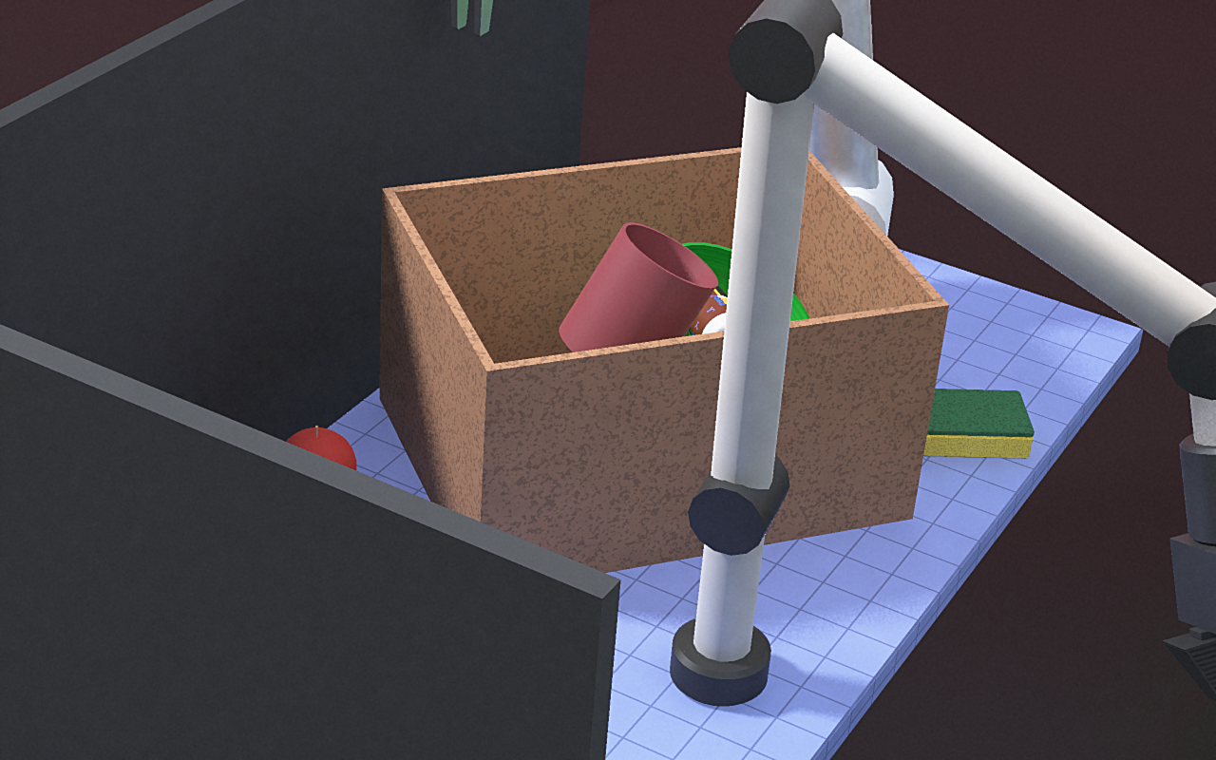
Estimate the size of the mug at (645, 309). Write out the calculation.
Physical span ~ 8.9 cm
Edge pixels: (592, 276), (684, 334)
Span in pixels = sqrt((684 - 592)**2 + (334 - 276)**2) = 109 px
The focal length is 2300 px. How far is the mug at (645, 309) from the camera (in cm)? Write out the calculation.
Distance = focal length * physical span / span in pixels = 2300 * 8.9 / 109 = 187.8 cm
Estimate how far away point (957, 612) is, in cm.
296.4
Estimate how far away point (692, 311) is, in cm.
185.8
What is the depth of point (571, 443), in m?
1.832
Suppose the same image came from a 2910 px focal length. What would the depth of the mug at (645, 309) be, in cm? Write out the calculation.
Distance = focal length * physical span / span in pixels = 2910 * 8.9 / 109 = 237.6 cm
